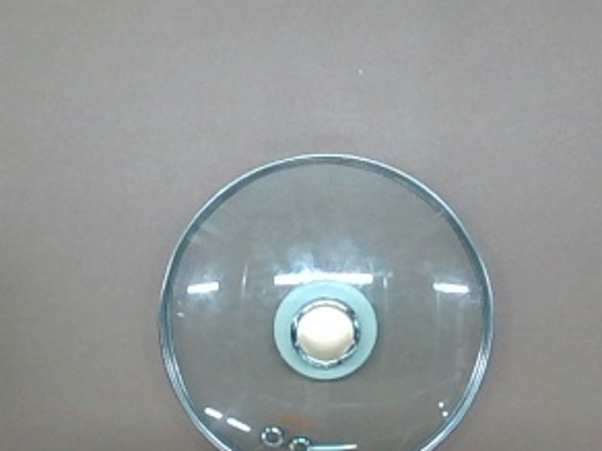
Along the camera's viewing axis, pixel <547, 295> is 0.57 m out.
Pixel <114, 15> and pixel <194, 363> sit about 0.25 m from each other.
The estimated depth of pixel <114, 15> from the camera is 0.58 m.
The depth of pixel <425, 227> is 0.57 m.
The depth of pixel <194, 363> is 0.57 m.
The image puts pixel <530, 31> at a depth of 0.58 m.
